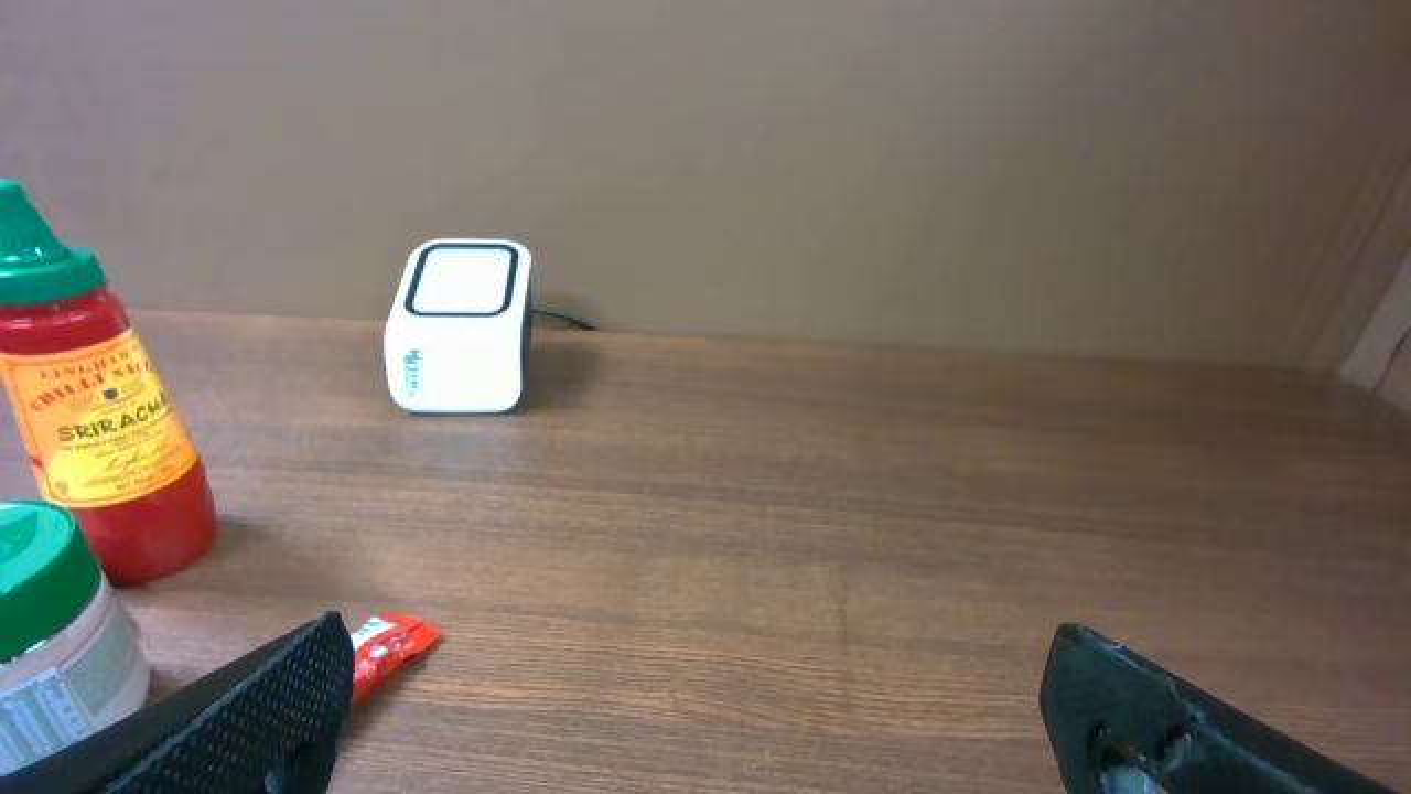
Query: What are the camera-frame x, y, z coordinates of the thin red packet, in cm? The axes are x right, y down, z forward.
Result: (-13.1, 10.4, 30.6)
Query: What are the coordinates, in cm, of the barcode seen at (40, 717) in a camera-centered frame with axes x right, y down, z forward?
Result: (-21.9, 10.8, 23.7)
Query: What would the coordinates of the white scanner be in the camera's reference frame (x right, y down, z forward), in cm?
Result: (-16.1, -4.9, 47.6)
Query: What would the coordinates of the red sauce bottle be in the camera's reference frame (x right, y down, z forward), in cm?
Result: (-25.5, 2.8, 31.0)
